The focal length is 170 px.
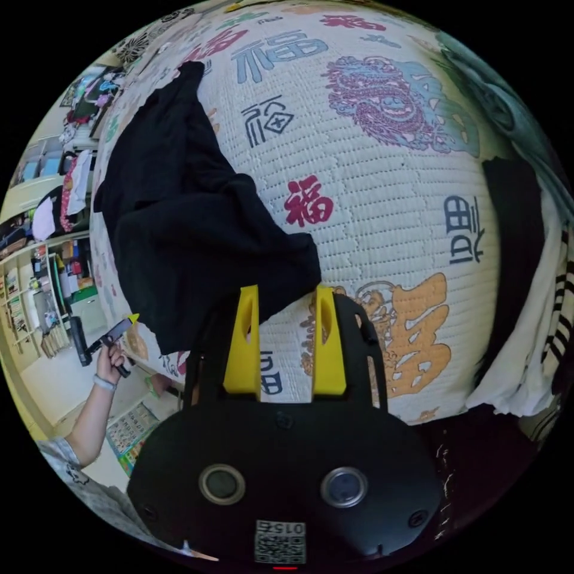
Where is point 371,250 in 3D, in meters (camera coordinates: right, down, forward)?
(0.073, -0.036, 0.137)

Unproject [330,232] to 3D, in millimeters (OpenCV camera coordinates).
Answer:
(38, -53, 144)

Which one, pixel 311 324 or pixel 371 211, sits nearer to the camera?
pixel 371 211

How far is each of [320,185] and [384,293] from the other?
115 mm

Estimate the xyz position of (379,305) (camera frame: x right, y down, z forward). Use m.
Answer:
(0.088, 0.014, 0.148)

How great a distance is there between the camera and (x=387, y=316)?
0.148 meters

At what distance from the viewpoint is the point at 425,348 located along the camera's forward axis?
0.144m

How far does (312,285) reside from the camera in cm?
15.7

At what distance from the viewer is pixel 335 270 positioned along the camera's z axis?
0.152 m

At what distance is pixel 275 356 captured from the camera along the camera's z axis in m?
0.208

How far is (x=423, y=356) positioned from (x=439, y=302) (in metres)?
0.065

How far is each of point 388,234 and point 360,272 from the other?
0.043m

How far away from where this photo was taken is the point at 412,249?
0.124 metres

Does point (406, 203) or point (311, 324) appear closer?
point (406, 203)

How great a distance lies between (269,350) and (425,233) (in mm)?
216

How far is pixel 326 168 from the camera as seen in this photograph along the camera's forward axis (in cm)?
12.6

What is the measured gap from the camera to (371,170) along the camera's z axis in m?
0.115

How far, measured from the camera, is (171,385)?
4.761 ft

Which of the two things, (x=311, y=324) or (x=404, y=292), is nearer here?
(x=404, y=292)

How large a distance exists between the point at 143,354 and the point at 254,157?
0.614m

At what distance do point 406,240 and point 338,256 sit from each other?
65 millimetres
